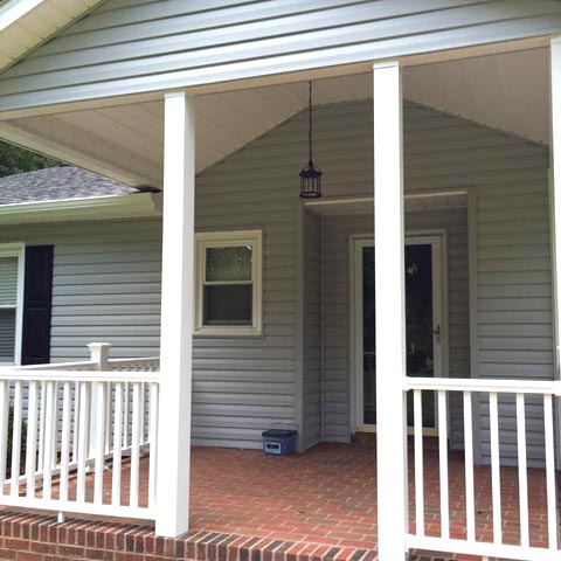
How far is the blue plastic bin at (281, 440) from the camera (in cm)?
582.0
